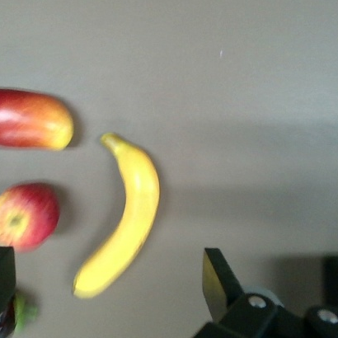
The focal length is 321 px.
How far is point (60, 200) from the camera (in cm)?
39.0
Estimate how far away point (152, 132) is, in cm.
37.5
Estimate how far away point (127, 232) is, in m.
0.35
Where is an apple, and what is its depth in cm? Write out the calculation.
Position in the image: (23, 215)
Opposite edges: (22, 185), (22, 251)
Apparent size = 251 - 185 = 66 px
Physical size ≈ 6.9 cm
Distance from the camera = focal length * physical size / apparent size = 321 * 6.9 / 66 = 33.6 cm
